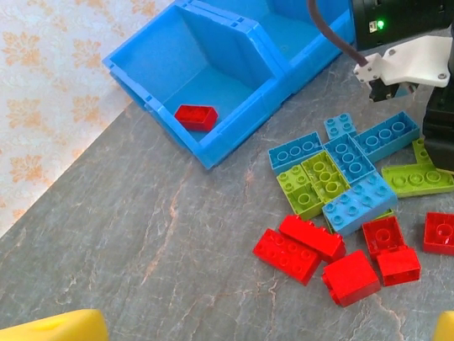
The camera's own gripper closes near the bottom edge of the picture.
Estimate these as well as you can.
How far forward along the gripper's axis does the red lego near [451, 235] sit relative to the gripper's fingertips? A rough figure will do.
~18 centimeters
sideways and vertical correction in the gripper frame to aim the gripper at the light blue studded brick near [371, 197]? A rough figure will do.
10 centimeters right, then 6 centimeters down
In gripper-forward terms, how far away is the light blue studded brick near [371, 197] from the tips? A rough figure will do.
~21 centimeters
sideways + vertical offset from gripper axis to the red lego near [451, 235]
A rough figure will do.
16 centimeters right, then 8 centimeters down
